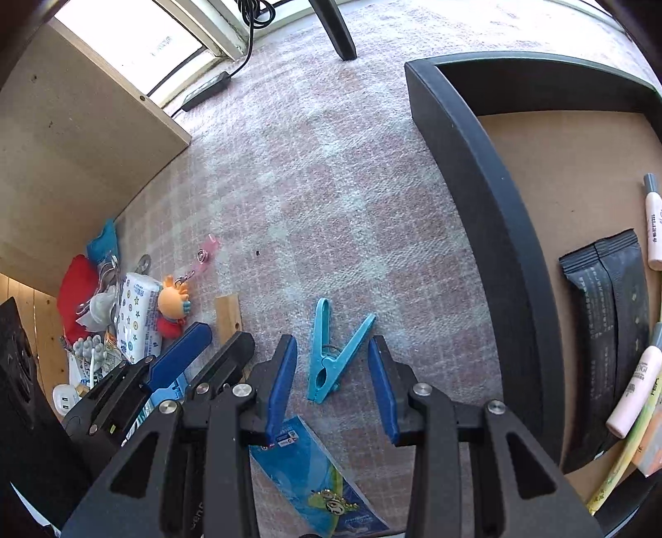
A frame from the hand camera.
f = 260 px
Operator: What is the depth value of the blue card seen at column 305, row 463?
Robot: Depth: 12.2 centimetres.
Operator: Could you estimate how much farther the teal plastic clothespin seen at column 327, row 364 is from the camera than the black tray seen at column 475, row 166?
Robot: About 4.2 centimetres further away.
Operator: Which of these two is further from the camera: the spot at column 535, row 377, the spot at column 257, row 143?
Robot: Looks like the spot at column 257, row 143.
Operator: Let me know the depth of the spot at column 298, row 73.
Robot: Somewhere near 16.4 centimetres.
Operator: What depth would a depth sensor at the camera report for the spot at column 220, row 107?
Robot: Its depth is about 18.9 centimetres.
Operator: please estimate depth for the spot at column 214, row 327
Robot: Somewhere near 15.7 centimetres.
Operator: Compute the depth of the spot at column 258, row 306 in camera coordinates.
Robot: Depth: 14.8 centimetres.
